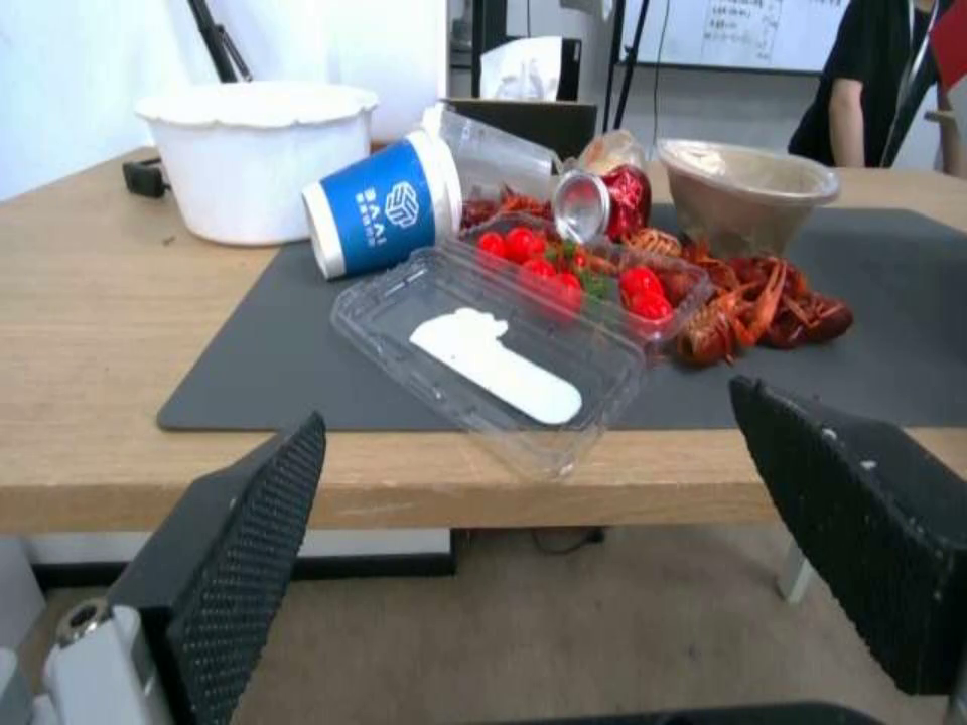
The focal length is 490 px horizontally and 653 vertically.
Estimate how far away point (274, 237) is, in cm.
44.4
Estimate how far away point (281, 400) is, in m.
0.27
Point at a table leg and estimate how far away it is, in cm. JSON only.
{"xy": [791, 575], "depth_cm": 110.5}
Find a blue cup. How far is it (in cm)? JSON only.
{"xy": [384, 207], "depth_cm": 38.3}
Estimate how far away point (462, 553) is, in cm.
116.9
